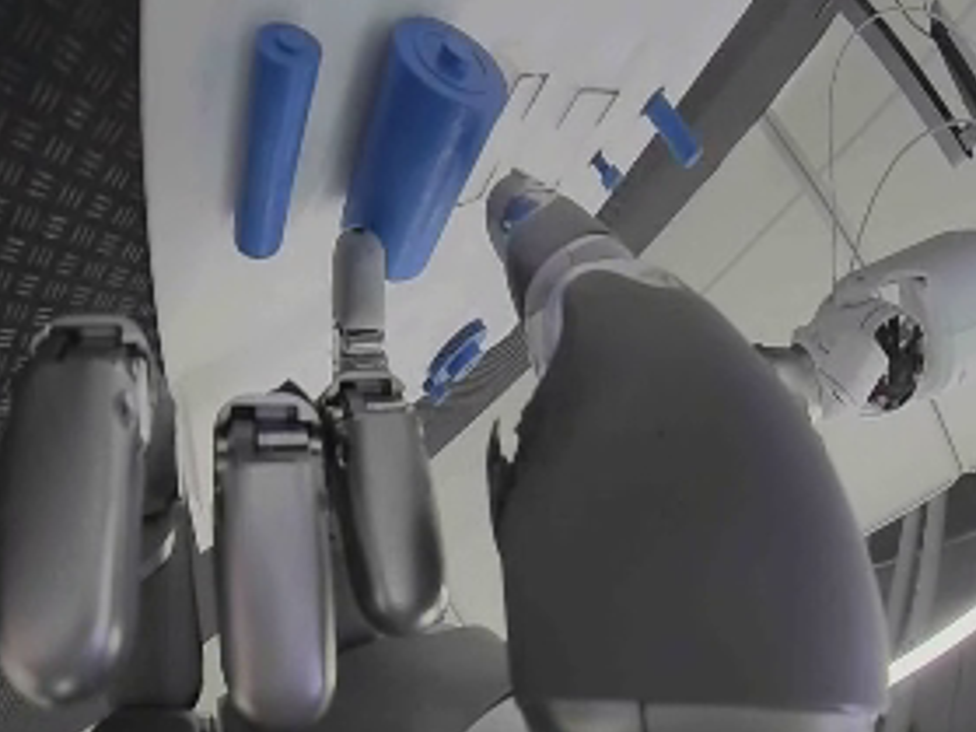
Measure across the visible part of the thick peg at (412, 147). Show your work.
Actual size ≈ 3.0 cm
Edge pixels: (364, 123), (467, 175)
Size in the image = √((467 - 364)² + (175 - 123)²) = 115 px
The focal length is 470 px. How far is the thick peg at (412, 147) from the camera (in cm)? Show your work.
Depth = focal length × actual size / size in the image = 470 × 3.0 / 115 = 12.3 cm
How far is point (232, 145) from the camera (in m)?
0.104
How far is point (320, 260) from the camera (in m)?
0.170
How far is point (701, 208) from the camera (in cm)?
134.8
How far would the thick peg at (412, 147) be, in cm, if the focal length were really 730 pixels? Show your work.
Depth = focal length × actual size / size in the image = 730 × 3.0 / 115 = 19.0 cm
